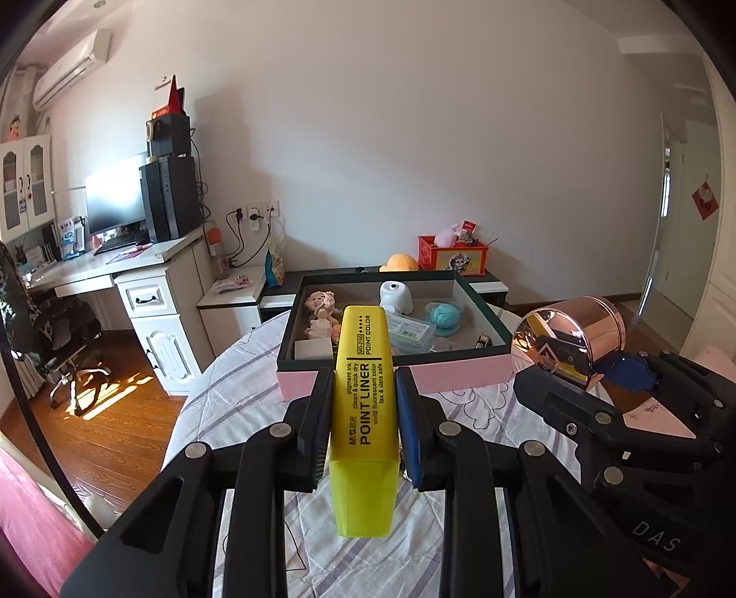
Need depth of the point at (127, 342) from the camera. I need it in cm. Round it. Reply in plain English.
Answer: In camera coordinates, the point at (127, 342) has a depth of 153 cm.
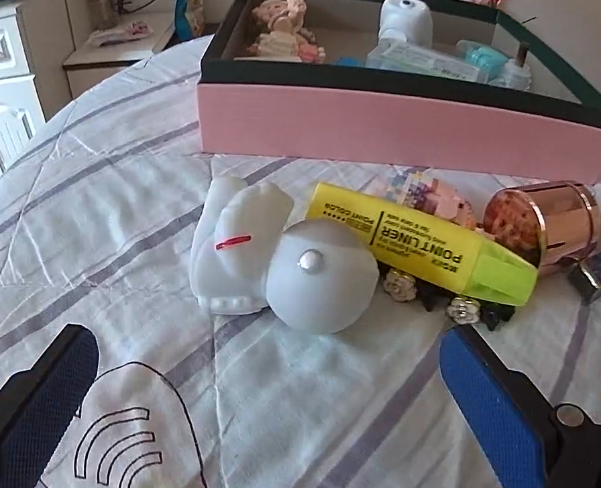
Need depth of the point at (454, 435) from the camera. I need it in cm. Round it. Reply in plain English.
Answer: In camera coordinates, the point at (454, 435) has a depth of 13 cm.
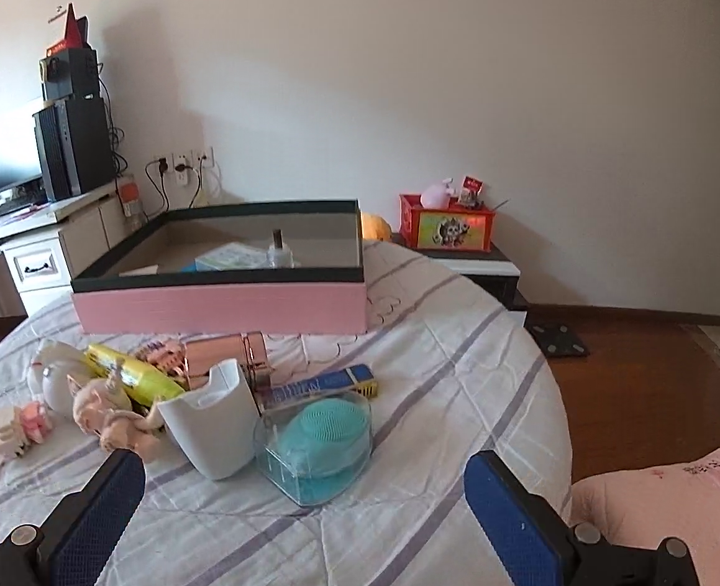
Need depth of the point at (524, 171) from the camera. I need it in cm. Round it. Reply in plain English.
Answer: In camera coordinates, the point at (524, 171) has a depth of 150 cm.
